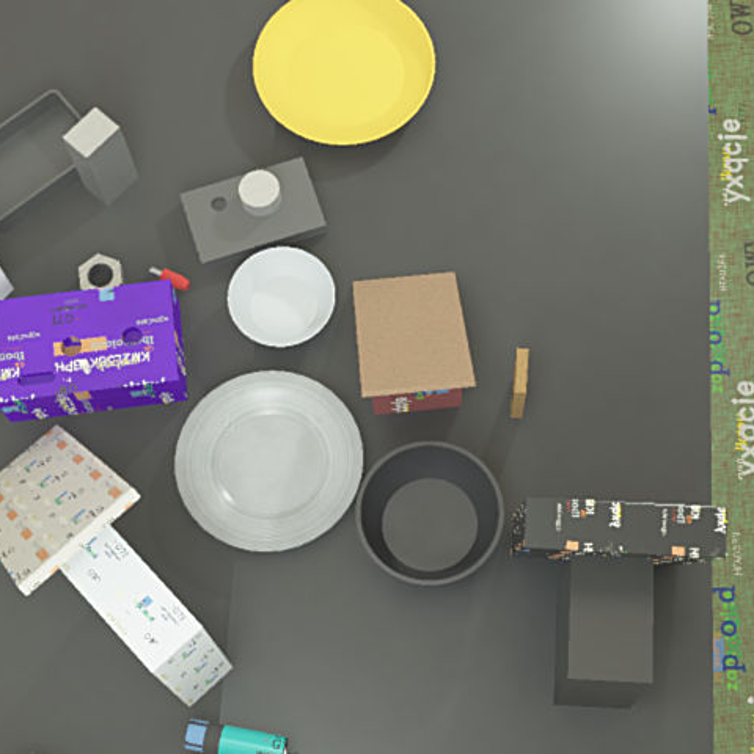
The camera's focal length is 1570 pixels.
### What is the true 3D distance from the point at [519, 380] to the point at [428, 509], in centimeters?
12

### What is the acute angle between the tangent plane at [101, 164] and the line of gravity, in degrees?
0

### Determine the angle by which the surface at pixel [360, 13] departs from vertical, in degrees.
61

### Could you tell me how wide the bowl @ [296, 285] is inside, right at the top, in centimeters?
8

